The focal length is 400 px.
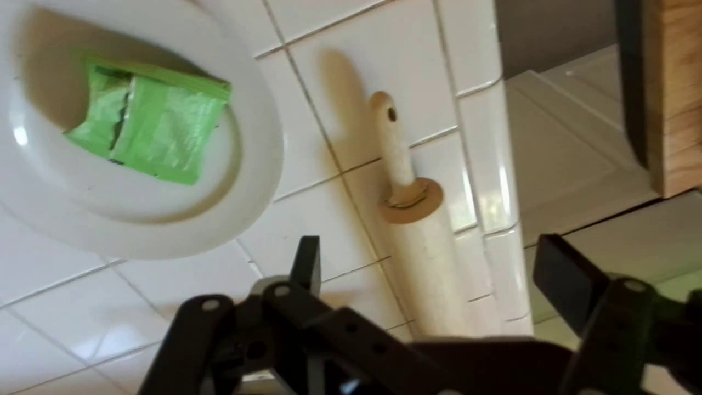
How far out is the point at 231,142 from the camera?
297 millimetres

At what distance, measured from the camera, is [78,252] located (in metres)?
0.35

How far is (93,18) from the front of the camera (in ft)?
0.78

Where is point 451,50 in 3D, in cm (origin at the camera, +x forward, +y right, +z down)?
(28.9, 7.0, -10.8)

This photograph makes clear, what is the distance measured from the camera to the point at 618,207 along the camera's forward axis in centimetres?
72.1

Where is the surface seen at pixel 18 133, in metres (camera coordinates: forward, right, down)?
(0.272, -0.227, -0.045)

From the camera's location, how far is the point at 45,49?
0.25 metres

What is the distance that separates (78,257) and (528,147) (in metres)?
0.88

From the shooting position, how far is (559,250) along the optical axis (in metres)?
0.14

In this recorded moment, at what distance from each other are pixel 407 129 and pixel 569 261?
8.01 inches

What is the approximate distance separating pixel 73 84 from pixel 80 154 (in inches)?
2.10

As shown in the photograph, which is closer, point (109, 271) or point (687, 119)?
point (109, 271)

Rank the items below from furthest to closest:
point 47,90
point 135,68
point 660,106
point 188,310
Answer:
point 660,106 → point 47,90 → point 135,68 → point 188,310

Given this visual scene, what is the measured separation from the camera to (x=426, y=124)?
1.052 feet

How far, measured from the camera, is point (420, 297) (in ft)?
1.27

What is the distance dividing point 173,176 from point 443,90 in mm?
213

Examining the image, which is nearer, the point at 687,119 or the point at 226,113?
the point at 226,113

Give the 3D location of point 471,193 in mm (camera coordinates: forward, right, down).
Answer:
(365, 107, -6)

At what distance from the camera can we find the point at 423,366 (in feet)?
0.25

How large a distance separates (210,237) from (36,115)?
0.14 m

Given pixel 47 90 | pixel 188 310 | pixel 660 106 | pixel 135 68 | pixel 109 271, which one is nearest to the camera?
pixel 188 310

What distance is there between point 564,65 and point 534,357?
1315 mm

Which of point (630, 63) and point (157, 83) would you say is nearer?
point (157, 83)
